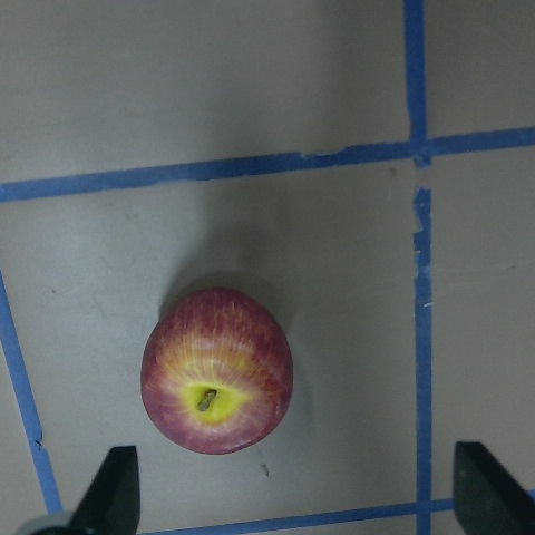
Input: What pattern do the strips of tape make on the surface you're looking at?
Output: A grid of crossing lines
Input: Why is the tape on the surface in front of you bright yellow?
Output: The tape isn't yellow; it is blue.
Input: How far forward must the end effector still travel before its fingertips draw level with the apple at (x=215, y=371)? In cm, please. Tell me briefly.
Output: The apple at (x=215, y=371): 8.5 cm.
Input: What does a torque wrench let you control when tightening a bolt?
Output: How much turning force is applied
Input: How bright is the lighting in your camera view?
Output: The lighting is rather dim, with soft shadows on the surface.
